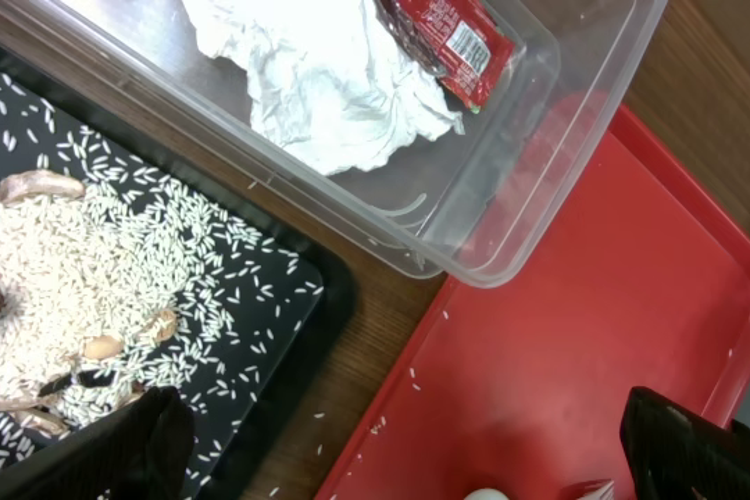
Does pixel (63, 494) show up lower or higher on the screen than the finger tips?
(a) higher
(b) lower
b

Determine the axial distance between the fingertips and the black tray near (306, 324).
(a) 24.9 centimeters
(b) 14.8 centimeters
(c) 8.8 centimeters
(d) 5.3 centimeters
b

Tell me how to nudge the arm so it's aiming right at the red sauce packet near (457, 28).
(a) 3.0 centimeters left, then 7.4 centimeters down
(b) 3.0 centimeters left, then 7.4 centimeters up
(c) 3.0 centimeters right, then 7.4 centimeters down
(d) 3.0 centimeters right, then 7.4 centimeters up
d

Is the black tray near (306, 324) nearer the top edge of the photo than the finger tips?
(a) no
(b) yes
b

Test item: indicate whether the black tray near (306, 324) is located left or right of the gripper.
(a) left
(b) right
a

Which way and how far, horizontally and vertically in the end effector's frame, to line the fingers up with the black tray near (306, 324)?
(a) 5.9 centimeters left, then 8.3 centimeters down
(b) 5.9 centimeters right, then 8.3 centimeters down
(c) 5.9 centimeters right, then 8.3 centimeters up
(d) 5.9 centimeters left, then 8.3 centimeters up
a

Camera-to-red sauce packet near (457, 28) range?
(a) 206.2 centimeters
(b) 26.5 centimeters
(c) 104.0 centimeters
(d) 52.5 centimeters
b

